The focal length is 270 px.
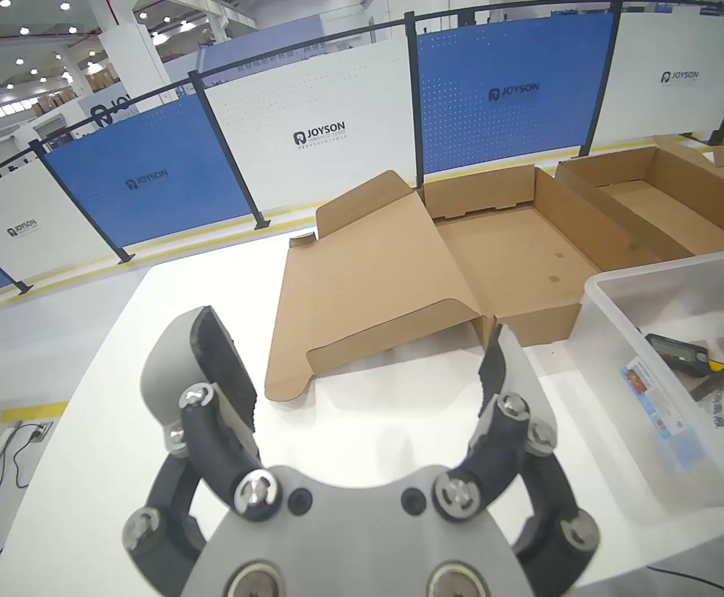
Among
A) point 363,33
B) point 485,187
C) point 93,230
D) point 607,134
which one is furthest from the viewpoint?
point 93,230

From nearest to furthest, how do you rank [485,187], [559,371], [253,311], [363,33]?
[559,371] → [253,311] → [485,187] → [363,33]

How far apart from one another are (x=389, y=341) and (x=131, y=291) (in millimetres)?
2777

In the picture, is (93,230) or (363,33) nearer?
(363,33)

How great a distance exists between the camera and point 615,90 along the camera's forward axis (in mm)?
1918

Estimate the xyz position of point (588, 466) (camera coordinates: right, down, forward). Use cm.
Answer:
(20.4, 13.8, 22.4)

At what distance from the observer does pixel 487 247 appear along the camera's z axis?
0.440m

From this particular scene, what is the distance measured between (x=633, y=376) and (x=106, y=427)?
1.952ft

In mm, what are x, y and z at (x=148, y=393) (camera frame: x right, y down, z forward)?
(-71, 28, 89)

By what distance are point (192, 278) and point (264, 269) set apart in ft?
0.539

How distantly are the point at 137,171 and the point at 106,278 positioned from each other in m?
1.107

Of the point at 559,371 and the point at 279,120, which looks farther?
the point at 279,120

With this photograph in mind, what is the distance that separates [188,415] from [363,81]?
8.076 ft

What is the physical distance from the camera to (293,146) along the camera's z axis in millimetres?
2148

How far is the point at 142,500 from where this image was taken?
274 millimetres

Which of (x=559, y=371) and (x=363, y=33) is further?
(x=363, y=33)

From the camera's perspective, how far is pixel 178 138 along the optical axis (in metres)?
2.026

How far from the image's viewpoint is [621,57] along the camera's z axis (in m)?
1.751

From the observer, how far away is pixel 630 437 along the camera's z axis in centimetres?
22.3

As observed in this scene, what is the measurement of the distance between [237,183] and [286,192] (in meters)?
0.423

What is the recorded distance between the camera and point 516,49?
175.9 centimetres

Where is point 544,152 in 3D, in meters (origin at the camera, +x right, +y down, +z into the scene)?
(1.660, -1.408, 2.306)

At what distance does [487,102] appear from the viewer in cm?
200.6
